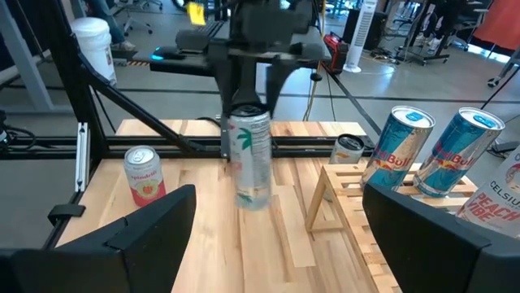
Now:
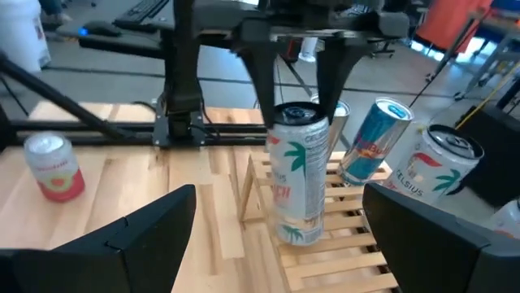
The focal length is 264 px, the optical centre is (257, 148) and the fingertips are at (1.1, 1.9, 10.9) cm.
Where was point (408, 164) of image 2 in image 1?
[506, 175]
